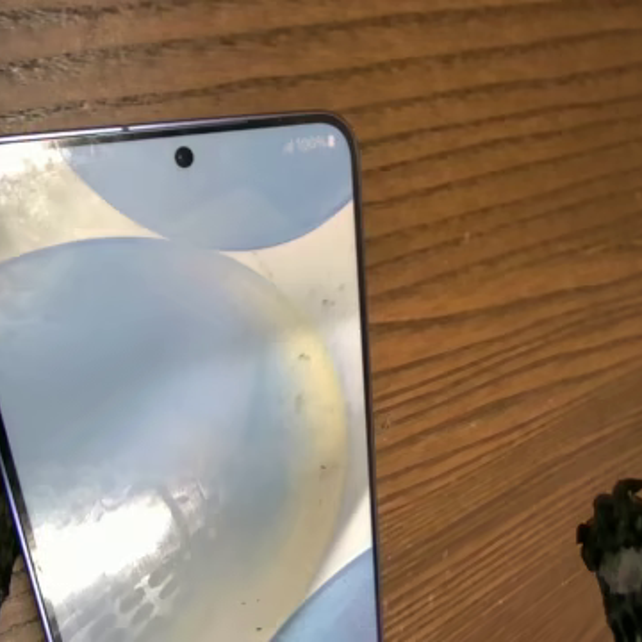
Can you see if the phone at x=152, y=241 is left of the fingertips? Answer yes or no.

yes

Please report the distance between the lens and the phone. Tell me briefly.

Its depth is about 9.6 centimeters.

tell me up or down in the wrist image to point at the phone
Tell me briefly.

In the picture, up.

